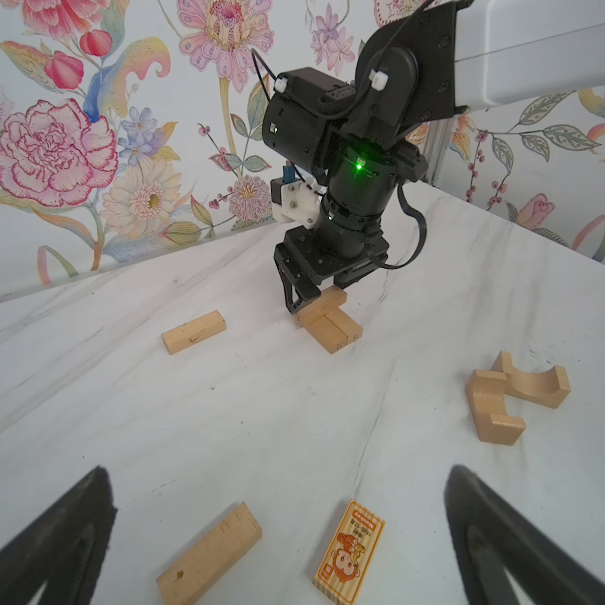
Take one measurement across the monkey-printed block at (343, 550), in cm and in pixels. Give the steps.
Real size ≈ 2.9 cm
Endpoints: (329, 544), (368, 562)
Size in pixels = √((368 − 329)² + (562 − 544)²) = 43 px
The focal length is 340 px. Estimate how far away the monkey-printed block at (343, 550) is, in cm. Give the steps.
Distance from the camera = focal length × real size / size in pixels = 340 × 2.9 / 43 = 22.9 cm
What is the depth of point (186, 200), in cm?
60.2
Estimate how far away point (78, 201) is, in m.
0.519
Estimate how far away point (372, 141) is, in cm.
25.4
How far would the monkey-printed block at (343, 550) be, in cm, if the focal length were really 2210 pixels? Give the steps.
Distance from the camera = focal length × real size / size in pixels = 2210 × 2.9 / 43 = 149.0 cm
